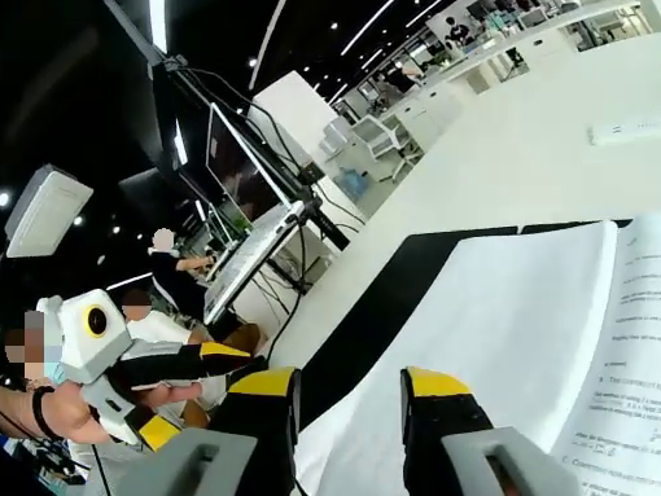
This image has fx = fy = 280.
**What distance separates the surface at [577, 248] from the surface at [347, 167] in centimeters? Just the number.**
407.8

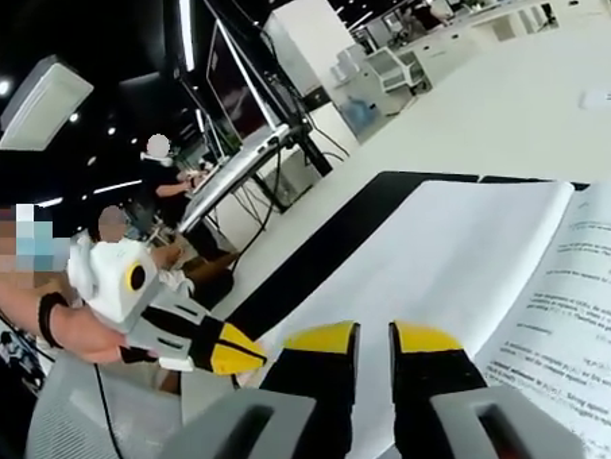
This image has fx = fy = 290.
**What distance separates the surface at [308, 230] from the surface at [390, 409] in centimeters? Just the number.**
30.6

